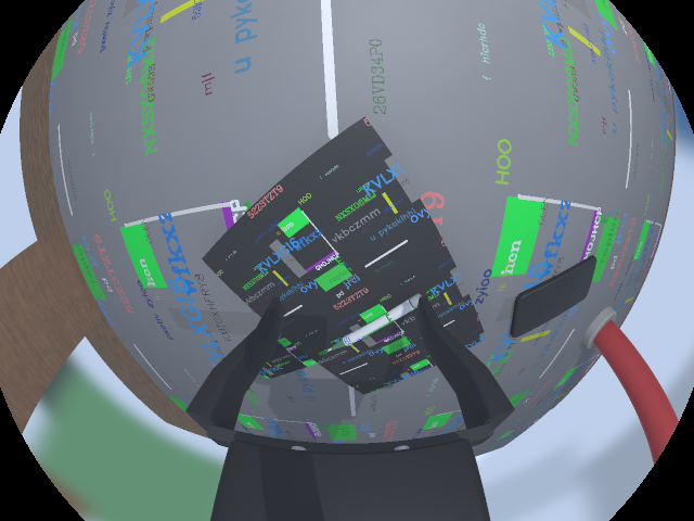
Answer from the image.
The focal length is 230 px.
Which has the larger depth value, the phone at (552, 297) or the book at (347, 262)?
The phone, by depth.
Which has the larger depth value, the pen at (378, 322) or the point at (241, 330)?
The point at (241, 330), by depth.
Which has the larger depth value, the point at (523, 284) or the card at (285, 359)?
The card at (285, 359), by depth.
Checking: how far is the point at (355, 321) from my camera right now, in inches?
Roughly 7.2in.
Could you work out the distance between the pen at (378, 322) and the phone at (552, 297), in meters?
~0.206m
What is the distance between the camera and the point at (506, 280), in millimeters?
Close to 180mm.
